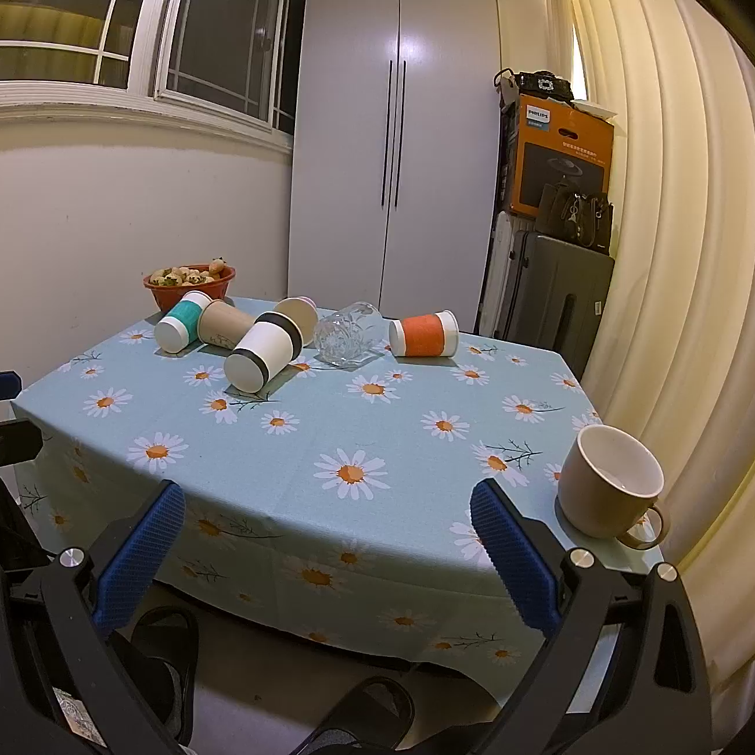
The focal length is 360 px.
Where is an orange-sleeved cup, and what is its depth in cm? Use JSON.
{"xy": [427, 334], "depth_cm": 49.7}
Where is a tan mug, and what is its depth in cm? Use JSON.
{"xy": [611, 502], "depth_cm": 20.0}
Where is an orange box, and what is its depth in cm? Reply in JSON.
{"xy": [553, 143], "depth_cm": 93.7}
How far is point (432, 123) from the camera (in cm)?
128.2
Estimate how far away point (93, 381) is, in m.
0.419
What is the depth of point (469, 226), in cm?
147.4
